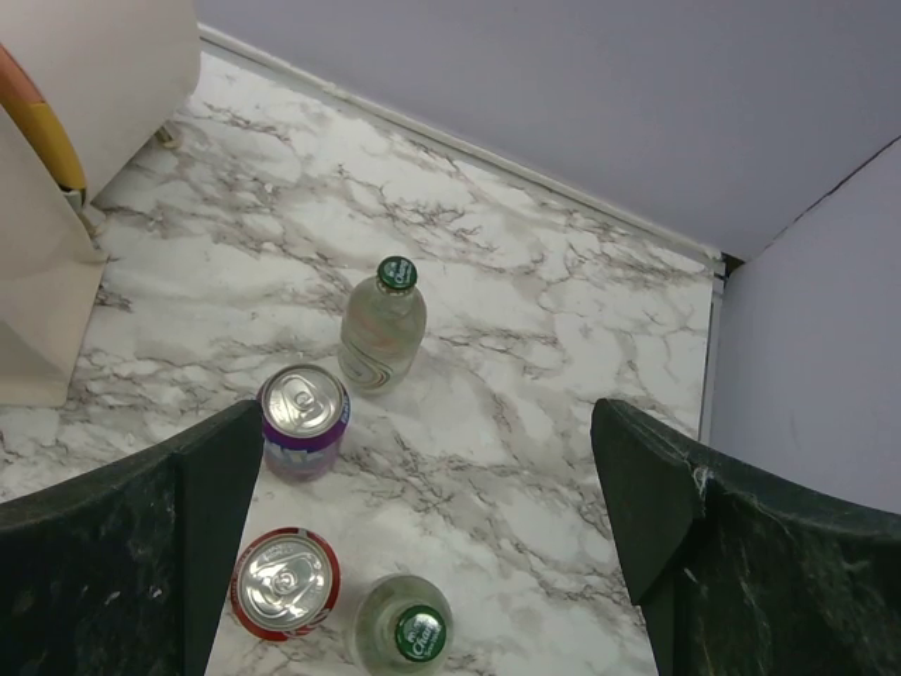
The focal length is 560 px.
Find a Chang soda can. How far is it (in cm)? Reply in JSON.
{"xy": [286, 580], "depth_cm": 32.7}
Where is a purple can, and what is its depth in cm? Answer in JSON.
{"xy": [304, 402], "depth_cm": 37.7}
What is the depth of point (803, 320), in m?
0.56
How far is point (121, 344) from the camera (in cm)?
47.5
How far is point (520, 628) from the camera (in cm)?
45.3
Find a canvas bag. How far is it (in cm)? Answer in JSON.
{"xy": [51, 266], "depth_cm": 42.5}
